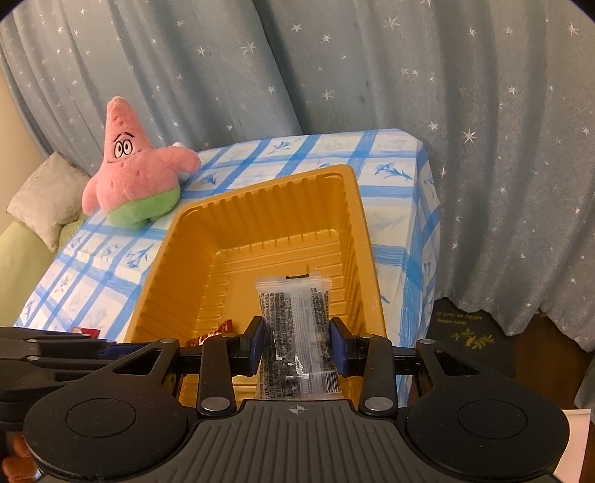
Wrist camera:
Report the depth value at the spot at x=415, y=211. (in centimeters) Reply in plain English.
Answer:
Along the camera's viewing axis, the spot at x=415, y=211 is 31.3 cm out.
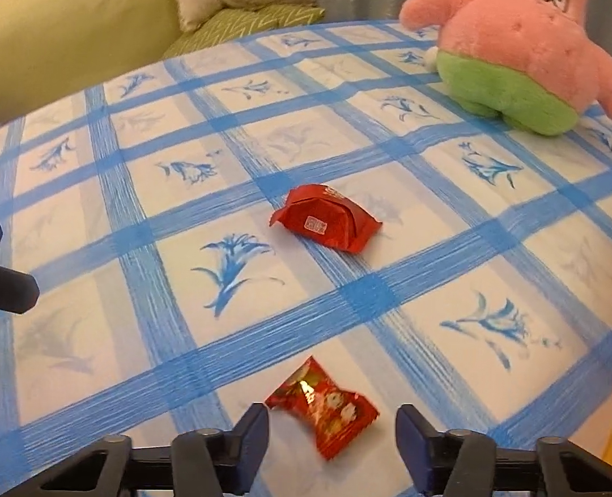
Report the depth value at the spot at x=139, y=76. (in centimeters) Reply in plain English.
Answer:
Along the camera's viewing axis, the spot at x=139, y=76 is 49.5 cm out.
